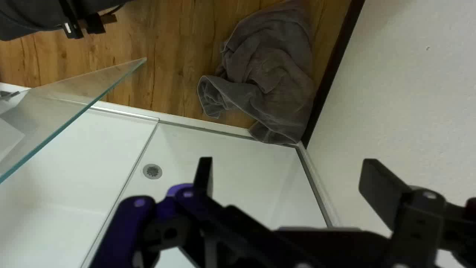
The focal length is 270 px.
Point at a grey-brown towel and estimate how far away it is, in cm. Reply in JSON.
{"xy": [275, 82], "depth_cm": 131.8}
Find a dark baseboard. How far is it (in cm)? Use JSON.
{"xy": [330, 75], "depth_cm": 133.1}
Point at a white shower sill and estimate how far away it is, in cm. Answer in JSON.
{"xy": [193, 123], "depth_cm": 146.6}
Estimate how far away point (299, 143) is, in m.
1.544
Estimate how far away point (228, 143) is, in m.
1.477
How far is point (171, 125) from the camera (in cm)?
148.3
